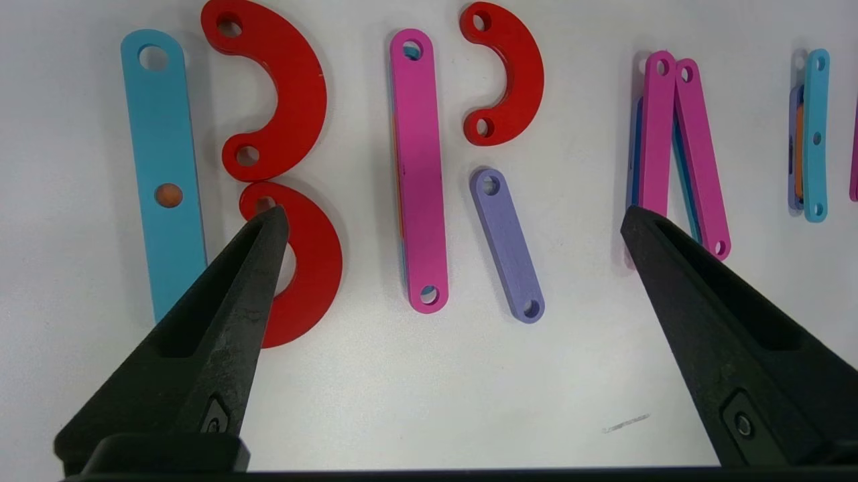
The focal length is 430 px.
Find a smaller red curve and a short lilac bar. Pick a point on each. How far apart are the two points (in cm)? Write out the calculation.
Smaller red curve: at (512, 73), depth: about 21.7 cm
Short lilac bar: at (507, 245), depth: about 22.4 cm
Gap across the image: about 8.7 cm
Depth gap = 22.4 - 21.7 = 0.7 cm
Distance = sqrt(gap across the image^2 + depth gap^2) = sqrt(8.7^2 + 0.7^2) = 8.7 cm
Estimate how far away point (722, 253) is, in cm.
28.0
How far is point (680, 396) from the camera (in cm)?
29.2
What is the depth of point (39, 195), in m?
0.16
